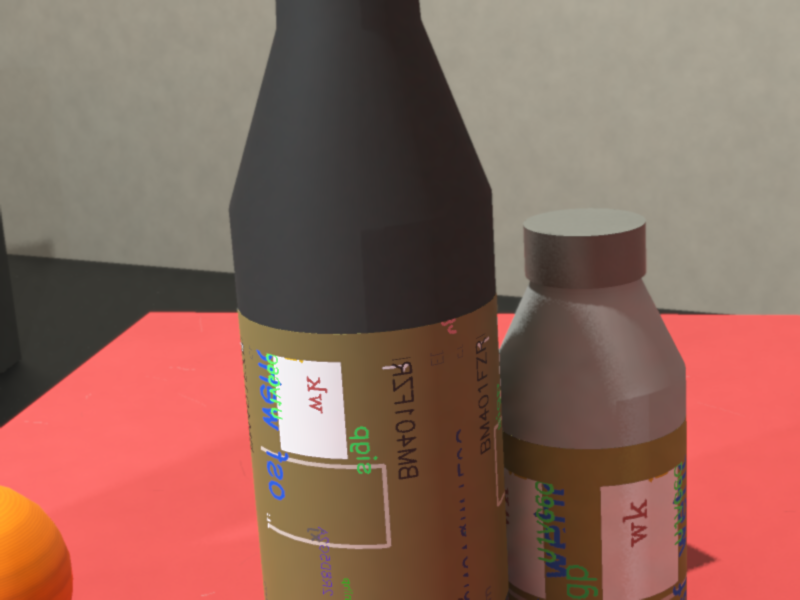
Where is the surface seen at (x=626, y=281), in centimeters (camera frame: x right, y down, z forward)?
(5.4, -0.4, 33.8)

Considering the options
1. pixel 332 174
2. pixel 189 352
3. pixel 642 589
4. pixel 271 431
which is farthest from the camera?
pixel 189 352

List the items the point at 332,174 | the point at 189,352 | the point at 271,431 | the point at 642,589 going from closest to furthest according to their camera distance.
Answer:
1. the point at 332,174
2. the point at 271,431
3. the point at 642,589
4. the point at 189,352

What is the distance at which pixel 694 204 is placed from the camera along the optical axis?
3.52m

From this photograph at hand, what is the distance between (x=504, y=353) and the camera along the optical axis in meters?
0.35

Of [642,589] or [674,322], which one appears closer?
[642,589]

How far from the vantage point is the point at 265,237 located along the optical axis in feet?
0.98

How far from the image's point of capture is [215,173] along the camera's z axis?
4175 mm

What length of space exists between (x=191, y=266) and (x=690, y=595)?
3.97m

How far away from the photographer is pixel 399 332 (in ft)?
0.98

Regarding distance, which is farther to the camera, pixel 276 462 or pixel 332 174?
pixel 276 462

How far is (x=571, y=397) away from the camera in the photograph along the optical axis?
335mm

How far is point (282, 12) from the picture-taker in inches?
11.86

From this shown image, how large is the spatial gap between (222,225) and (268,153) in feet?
12.96

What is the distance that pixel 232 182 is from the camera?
4155 mm

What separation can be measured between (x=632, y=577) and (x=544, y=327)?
0.217ft

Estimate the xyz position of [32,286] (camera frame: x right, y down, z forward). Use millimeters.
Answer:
(-1102, -41, 4225)

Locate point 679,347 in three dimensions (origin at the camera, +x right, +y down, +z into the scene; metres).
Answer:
(0.127, 0.022, 0.638)

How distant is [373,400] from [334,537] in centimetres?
3.4

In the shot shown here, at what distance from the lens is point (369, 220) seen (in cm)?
29.2

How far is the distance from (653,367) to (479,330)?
0.05 metres
